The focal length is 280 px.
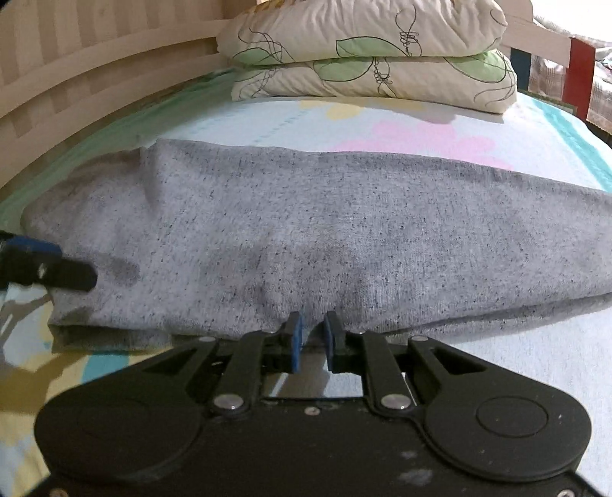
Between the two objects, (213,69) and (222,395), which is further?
(213,69)

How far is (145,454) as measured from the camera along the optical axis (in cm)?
3.6

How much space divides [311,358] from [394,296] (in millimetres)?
51

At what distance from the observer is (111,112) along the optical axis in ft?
1.833

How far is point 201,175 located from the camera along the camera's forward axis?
9.24 inches

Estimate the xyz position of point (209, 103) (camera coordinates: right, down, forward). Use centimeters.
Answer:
(-26.2, -37.7, 61.0)

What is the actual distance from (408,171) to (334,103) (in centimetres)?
33.1

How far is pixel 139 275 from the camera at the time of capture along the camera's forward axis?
0.157m

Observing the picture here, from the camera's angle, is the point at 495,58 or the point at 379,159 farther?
the point at 495,58

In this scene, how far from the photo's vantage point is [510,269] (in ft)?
0.473

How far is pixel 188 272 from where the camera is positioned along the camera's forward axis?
160 mm

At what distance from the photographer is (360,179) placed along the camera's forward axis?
0.221 meters

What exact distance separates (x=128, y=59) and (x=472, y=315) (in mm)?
942

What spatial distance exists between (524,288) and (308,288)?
12.7cm

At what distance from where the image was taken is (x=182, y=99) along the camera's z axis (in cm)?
71.2

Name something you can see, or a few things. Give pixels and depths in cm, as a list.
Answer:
- grey pants [306,229]: 17.9 cm
- bed [529,350]: 12.0 cm

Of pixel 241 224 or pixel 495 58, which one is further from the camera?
pixel 495 58

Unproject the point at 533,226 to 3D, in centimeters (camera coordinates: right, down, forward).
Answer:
(16.9, -2.2, 17.2)
